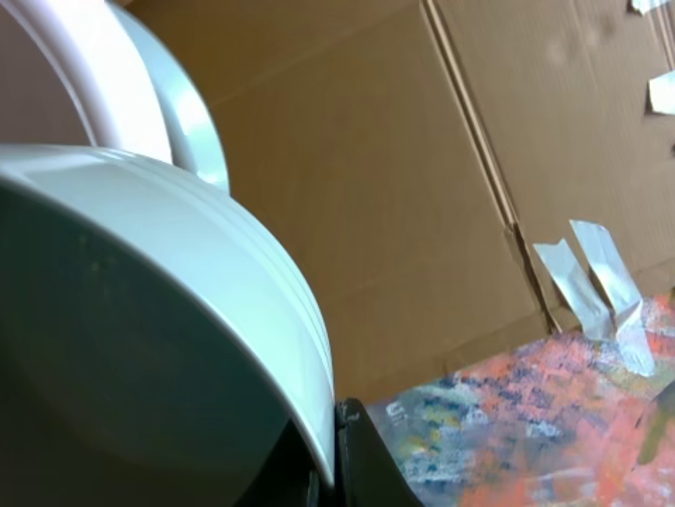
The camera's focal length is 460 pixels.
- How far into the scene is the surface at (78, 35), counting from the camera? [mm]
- 155 millimetres
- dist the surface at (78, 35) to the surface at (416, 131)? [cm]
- 62.5 centimetres
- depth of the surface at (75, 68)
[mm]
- 154 millimetres
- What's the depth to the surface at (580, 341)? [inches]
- 33.3 inches
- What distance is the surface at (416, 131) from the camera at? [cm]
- 73.0 centimetres
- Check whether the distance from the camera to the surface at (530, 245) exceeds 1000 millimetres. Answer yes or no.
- no
